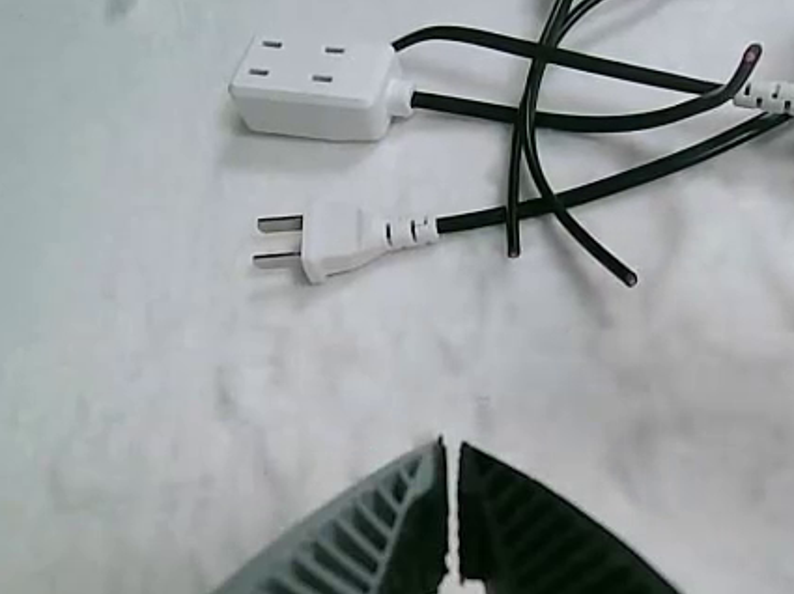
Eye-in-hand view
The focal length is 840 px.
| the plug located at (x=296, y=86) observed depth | 25.6 centimetres. |
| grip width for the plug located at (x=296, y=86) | 3.0 centimetres. |
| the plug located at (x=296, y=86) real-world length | 5.5 centimetres. |
